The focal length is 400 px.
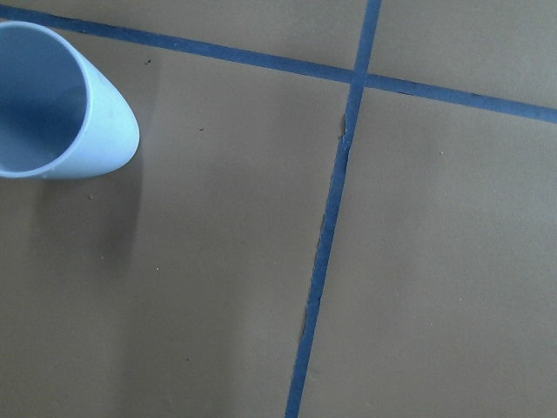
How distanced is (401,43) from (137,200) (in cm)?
23.3

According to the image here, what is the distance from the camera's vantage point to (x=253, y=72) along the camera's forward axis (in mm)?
305

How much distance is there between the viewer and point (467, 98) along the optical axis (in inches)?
11.95

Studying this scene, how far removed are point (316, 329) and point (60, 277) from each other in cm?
20.1

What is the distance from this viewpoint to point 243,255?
0.31 metres

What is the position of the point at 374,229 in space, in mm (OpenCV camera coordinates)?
(73, 17, 307)

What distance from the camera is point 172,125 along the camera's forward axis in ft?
1.00

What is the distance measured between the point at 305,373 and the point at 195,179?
17.1cm

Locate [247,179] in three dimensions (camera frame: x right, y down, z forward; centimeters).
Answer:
(-2.4, -2.1, 30.7)

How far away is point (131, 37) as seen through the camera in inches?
11.98

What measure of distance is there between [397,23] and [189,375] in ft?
1.02

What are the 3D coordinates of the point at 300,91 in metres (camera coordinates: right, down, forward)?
(0.016, -0.088, 0.305)

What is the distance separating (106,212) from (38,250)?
61 mm

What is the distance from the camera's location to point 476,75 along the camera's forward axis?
0.30m

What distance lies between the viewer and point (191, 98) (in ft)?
1.00

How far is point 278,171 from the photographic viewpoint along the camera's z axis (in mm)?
307

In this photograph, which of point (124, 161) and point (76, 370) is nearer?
point (124, 161)

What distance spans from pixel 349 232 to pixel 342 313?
0.06 m

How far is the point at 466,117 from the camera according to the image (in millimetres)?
304
